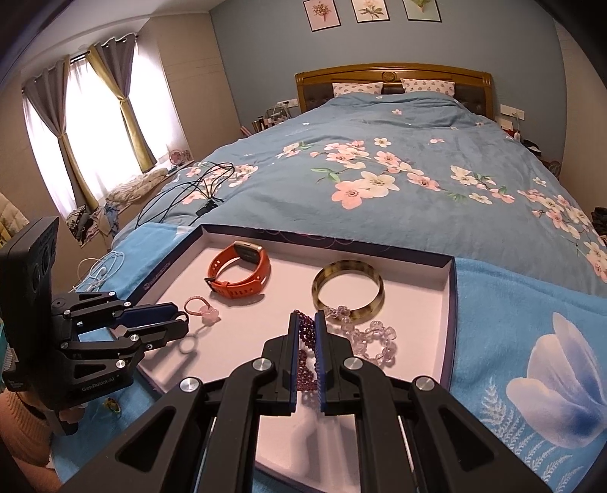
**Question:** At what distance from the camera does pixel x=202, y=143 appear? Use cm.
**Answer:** 212 centimetres

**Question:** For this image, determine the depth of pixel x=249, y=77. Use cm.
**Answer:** 195 centimetres

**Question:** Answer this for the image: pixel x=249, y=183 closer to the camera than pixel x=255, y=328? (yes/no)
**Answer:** No

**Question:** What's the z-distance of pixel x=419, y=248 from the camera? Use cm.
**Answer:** 32 centimetres

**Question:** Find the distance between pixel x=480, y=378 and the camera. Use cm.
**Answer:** 11 centimetres

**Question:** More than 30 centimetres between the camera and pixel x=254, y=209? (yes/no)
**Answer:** Yes

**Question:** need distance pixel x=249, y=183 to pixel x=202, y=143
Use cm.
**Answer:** 213 centimetres

